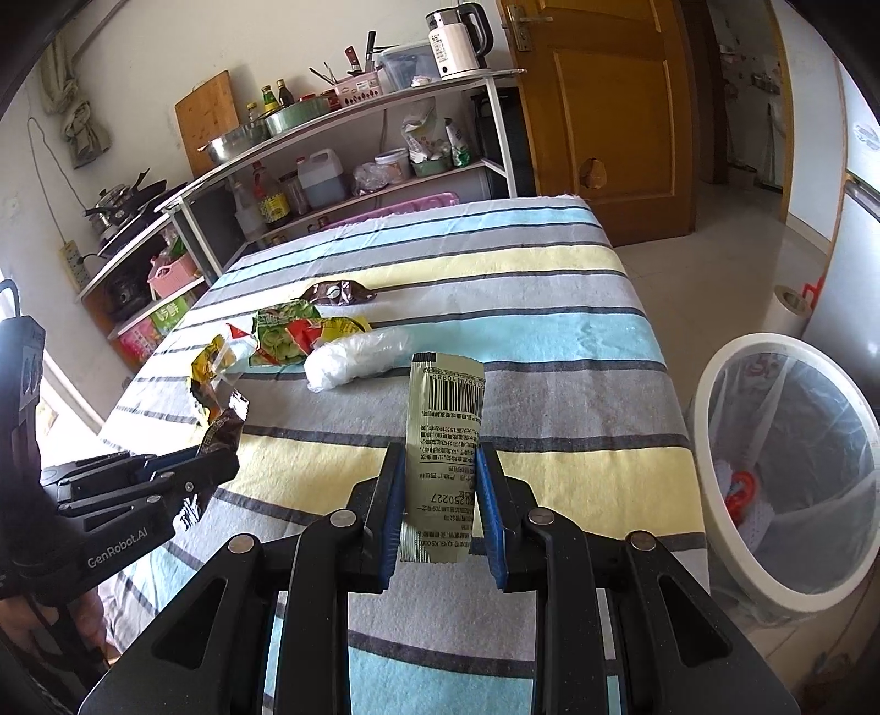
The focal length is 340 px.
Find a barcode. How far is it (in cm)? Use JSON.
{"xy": [454, 398], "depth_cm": 12.8}
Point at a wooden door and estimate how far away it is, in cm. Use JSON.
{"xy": [606, 111], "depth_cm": 80.8}
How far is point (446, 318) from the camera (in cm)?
24.3
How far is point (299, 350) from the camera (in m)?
0.242
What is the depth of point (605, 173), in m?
0.978
